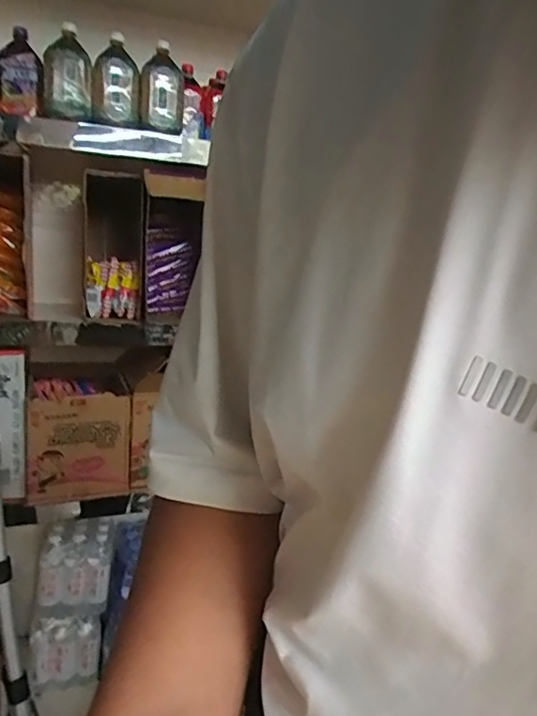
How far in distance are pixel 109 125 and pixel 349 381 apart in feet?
3.81

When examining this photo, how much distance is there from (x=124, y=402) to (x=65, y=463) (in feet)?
0.62

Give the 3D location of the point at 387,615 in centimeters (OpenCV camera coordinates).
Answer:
(4.6, 10.0, 20.7)

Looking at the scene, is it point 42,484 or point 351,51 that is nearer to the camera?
point 351,51

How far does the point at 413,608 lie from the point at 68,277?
1.59 m

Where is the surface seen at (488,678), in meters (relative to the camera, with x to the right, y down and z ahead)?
(0.078, 0.113, 0.190)

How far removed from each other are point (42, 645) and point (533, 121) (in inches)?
67.96

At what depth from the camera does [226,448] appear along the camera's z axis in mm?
314

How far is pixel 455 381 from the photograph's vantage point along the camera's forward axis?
0.18m

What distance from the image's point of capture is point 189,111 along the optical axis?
1.33 metres

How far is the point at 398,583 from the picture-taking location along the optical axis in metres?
0.20

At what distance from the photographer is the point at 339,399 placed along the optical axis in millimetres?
214

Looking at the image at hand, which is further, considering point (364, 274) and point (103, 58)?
point (103, 58)

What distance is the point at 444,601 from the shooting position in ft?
0.63

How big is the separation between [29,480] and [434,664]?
118.1 cm

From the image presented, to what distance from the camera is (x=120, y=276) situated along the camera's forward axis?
1.27m

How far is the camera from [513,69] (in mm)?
165

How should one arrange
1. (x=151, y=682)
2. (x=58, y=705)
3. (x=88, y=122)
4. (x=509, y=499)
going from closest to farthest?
1. (x=509, y=499)
2. (x=151, y=682)
3. (x=88, y=122)
4. (x=58, y=705)

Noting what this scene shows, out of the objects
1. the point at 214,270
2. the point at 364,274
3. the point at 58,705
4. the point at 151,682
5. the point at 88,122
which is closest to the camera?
the point at 364,274

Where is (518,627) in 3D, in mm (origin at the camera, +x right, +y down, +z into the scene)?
(83, 89, 178)

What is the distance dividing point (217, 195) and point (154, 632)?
22.6cm

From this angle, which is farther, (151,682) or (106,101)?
(106,101)

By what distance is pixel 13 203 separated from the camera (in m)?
1.43
